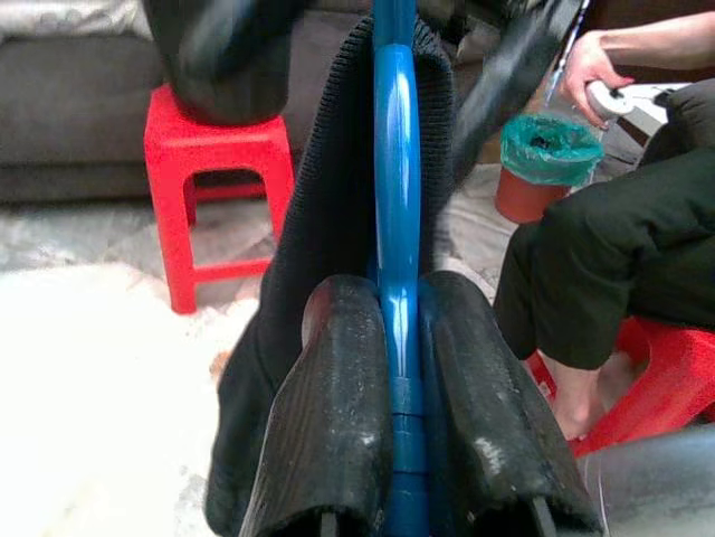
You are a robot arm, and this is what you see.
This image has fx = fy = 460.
Between pixel x=132, y=252 and pixel x=341, y=87, what's closest to the camera?
=> pixel x=341, y=87
Please determine how far apart pixel x=341, y=87 and the blue bar at x=398, y=224 are.
=> 0.037 metres
Work out how far pixel x=655, y=384 is from pixel x=546, y=336.
=> 0.182 metres
Calculate the distance from pixel x=578, y=150 to pixel x=505, y=278.
=> 0.766 metres
Depth reading at the blue bar at x=398, y=224?
=> 0.091 metres
distance pixel x=132, y=252 and pixel x=368, y=323
=> 1.279 metres
Which of these is closer to the viewer: pixel x=368, y=323 or pixel x=546, y=336?
=> pixel x=368, y=323
depth of pixel x=578, y=150
=> 1.292 metres
